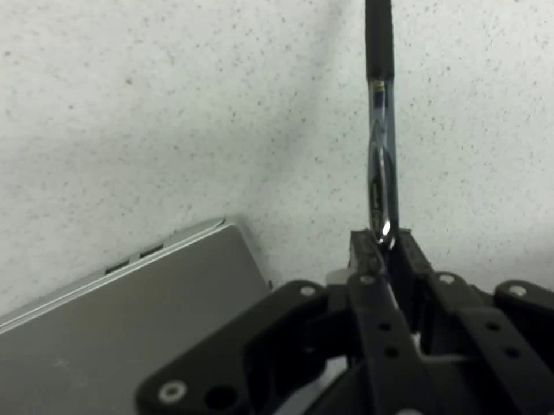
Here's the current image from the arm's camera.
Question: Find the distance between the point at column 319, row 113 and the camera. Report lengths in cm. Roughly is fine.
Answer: 23

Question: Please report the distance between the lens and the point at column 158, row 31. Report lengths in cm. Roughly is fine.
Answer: 20

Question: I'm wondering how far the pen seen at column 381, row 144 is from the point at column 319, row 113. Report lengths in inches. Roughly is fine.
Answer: 3

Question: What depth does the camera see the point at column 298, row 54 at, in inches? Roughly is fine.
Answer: 9

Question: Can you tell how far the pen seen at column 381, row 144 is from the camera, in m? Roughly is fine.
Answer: 0.16

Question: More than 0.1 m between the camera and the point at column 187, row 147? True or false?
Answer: True

